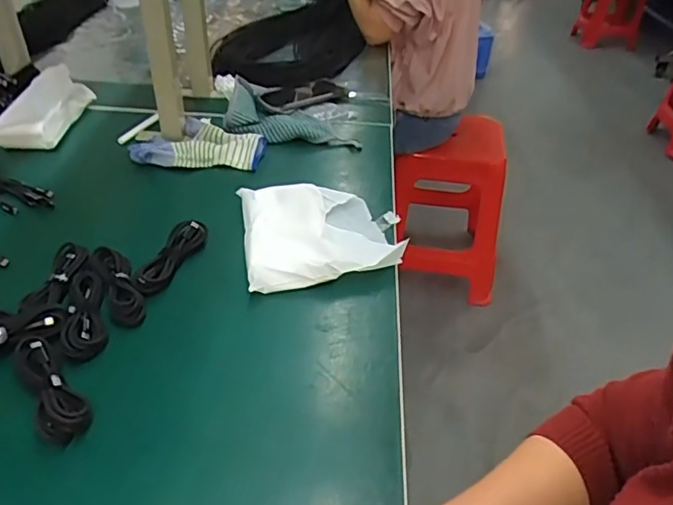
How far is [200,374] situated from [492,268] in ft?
4.592

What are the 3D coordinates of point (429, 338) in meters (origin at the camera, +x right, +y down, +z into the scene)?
(0.263, 0.242, 1.508)

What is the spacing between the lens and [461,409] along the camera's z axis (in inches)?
53.89

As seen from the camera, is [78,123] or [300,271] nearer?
[300,271]

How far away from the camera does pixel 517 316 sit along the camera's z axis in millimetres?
1735

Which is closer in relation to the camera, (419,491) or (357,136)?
(357,136)

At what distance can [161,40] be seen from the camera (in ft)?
2.348

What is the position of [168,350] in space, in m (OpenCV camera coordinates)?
(-0.152, 0.089, 0.483)

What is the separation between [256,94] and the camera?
0.854 meters

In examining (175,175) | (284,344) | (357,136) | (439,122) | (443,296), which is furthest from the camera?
(443,296)

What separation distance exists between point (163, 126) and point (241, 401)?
1.632 feet

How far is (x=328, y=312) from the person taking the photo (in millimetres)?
539

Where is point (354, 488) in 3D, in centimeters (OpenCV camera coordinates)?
(1.4, 17.6, 39.8)

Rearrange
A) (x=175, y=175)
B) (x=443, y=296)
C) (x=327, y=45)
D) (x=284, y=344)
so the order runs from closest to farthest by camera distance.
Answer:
1. (x=284, y=344)
2. (x=175, y=175)
3. (x=327, y=45)
4. (x=443, y=296)

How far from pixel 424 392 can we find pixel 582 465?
1.052m

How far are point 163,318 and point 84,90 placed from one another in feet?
1.697

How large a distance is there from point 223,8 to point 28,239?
2.933 ft

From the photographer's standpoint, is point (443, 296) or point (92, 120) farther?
point (443, 296)

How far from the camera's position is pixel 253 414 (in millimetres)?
445

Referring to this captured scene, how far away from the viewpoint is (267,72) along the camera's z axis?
994 millimetres

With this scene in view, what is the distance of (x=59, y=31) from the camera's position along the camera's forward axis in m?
1.205

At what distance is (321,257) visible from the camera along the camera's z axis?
0.554 metres

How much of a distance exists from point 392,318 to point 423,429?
0.855 metres
